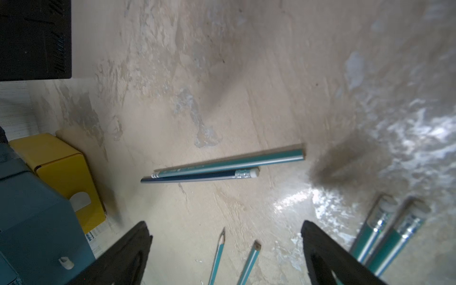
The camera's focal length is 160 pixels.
Q1. what's the side-to-side gap from the fingers to the pencil @ (222, 235)
A1. Roughly 0.004 m left for the pencil @ (222, 235).

Q2. In camera terms, does the TCP go up or down to point at the pencil @ (222, 235)?
A2. That's a move down.

Q3. How much reach is still needed along the approach axis to get level with the pencil @ (222, 235)?
A3. 0.056 m from the fingertips.

